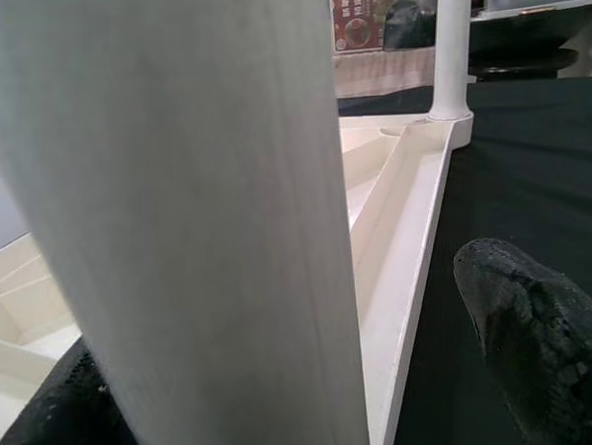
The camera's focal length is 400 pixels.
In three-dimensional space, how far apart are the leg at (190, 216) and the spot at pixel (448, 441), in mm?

143 millimeters

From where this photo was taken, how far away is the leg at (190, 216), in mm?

51 millimeters

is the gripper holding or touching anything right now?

Can't confirm contact; a pale post is between the fingers

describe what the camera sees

A pale upright post fills much of the view up close, with a white plastic frame that has another upright post behind it, a dark surface to the right, and black gripper fingertips at the lower edges.

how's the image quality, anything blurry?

The lighting is adequate, but the closest parts look soft and the image is a bit grainy.

